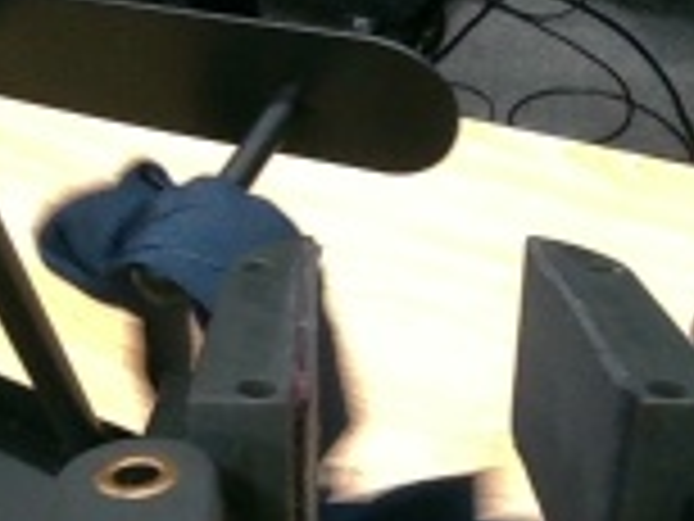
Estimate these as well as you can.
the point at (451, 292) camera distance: 0.369 meters
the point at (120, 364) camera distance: 0.365 meters
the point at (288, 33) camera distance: 0.142 meters
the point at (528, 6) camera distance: 1.776 meters
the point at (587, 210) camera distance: 0.393 meters
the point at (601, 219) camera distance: 0.389 meters
